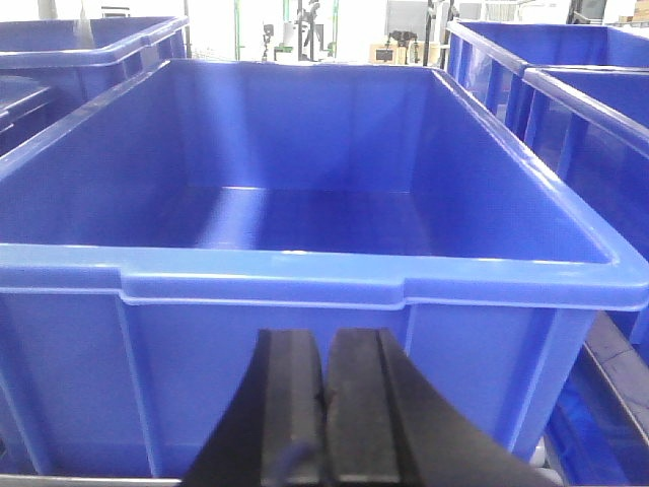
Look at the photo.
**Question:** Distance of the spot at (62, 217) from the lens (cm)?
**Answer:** about 36.7 cm

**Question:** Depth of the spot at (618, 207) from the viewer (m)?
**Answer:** about 0.458 m

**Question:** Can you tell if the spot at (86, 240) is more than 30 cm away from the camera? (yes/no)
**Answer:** yes

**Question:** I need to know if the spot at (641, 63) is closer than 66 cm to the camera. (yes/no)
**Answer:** no

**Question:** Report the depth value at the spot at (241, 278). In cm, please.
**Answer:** about 22.0 cm

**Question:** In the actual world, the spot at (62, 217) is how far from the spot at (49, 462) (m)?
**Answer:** about 0.163 m

